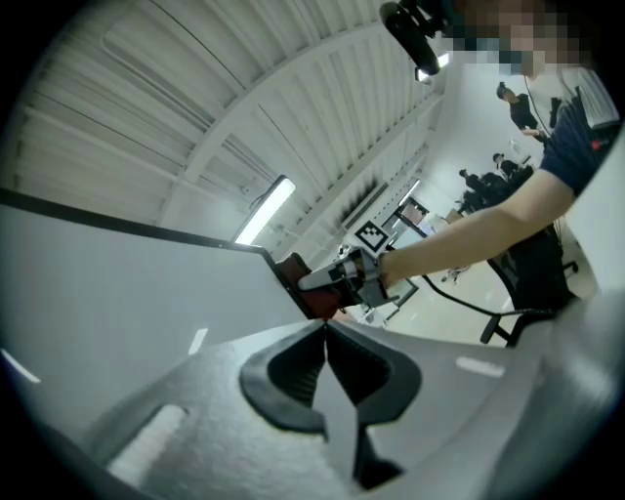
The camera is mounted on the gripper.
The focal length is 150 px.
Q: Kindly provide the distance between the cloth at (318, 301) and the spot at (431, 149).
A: 4.25 meters.
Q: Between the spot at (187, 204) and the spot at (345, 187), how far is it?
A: 1.90 meters.
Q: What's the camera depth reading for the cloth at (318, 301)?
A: 0.23 meters.
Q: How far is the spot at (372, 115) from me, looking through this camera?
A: 1.43 meters.
